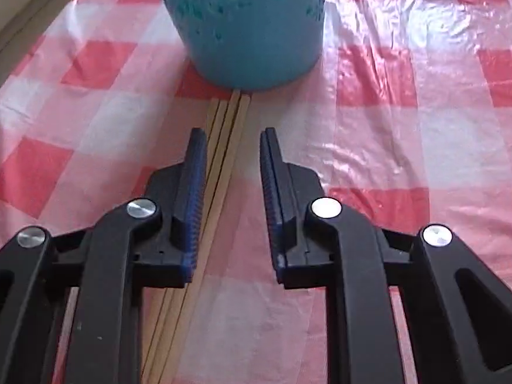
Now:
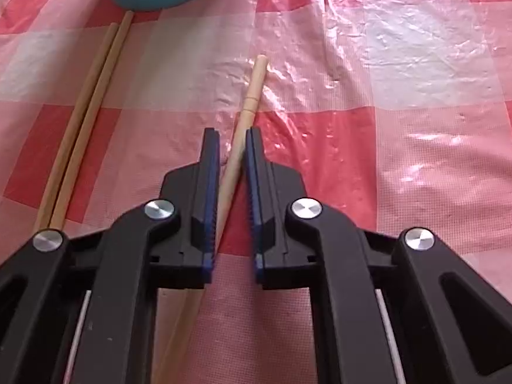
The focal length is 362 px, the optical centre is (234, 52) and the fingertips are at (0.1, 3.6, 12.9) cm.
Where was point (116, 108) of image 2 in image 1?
[224, 179]
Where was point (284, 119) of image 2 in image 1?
[365, 194]
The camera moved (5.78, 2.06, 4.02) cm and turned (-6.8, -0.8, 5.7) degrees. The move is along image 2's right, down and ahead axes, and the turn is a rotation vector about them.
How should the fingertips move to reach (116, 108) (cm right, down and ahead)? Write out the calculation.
Same point in image 1: (224, 179)
Lens distortion: small
Without the rotation = (224, 179) rotated by (6.8, 0.8, -5.7) degrees = (239, 133)
Shift in x = 239 - 116 = 123 px
Pixels from centre = 239 - 234 = 5 px
Depth = (focal length · move right - pixels from centre · move ahead) / shift = (362 · 5.78 - 5 · 4.02) / 123 = (2092.36 - 20.1) / 123 = 2072.26 / 123 = 16.8 cm
Right of the camera ≈ -5.8 cm
Down from the camera ≈ 2.7 cm
From the fingertips = (right, down, depth) - fingertips = (-5.8, 2.7, 16.8) - (0.1, 3.6, 12.9) = (-5.9, -0.9, 3.9) cm
Would closing now pinch that exact spot? no
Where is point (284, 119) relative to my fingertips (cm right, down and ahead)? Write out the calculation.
Same point in image 1: (365, 194)
Lens distortion: too large to triangulate
Estimated depth ≈ 13.6 cm
Right of the camera = (x - centre x) · depth / focal length = (284 - 234) · 13.6 / 362 = 1.9 cm
Down from the camera = (y - centre y) · depth / focal length = (119 - 52) · 13.6 / 362 = 2.5 cm
From the fingertips = (right, down, depth) - fingertips = (1.9, 2.5, 13.6) - (0.1, 3.6, 12.9) = (1.8, -1.1, 0.7) cm
Would closing now pinch that exact spot? maybe
